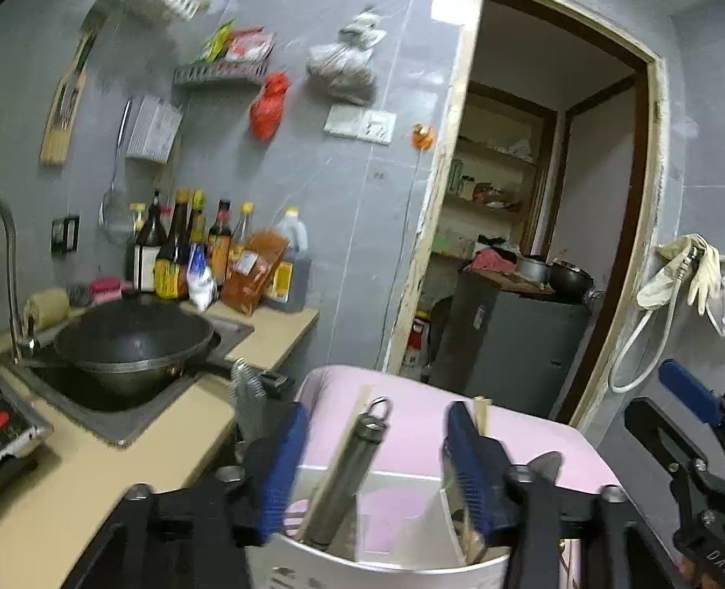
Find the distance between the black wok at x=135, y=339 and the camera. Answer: 16.0 inches
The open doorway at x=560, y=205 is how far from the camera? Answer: 67.3 inches
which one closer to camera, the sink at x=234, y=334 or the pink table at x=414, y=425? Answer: the pink table
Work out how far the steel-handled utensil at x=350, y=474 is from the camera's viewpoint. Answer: 6.5 inches
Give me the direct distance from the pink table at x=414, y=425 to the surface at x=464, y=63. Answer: 35.5 inches
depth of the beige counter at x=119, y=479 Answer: 8.6 inches
